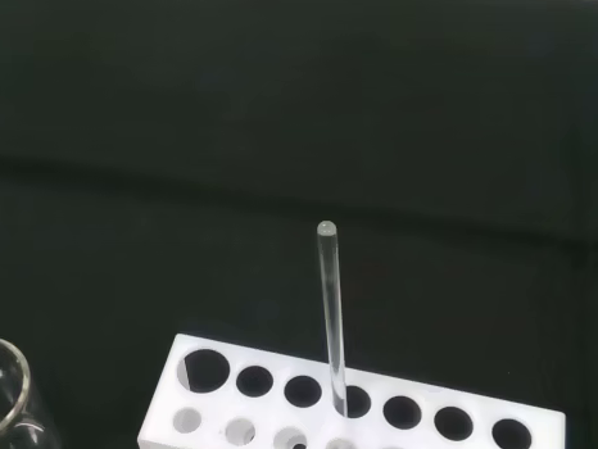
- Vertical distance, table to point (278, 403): 86 mm
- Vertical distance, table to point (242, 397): 86 mm
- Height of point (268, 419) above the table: 85 mm
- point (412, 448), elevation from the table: 86 mm
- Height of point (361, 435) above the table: 86 mm
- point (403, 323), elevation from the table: 0 mm
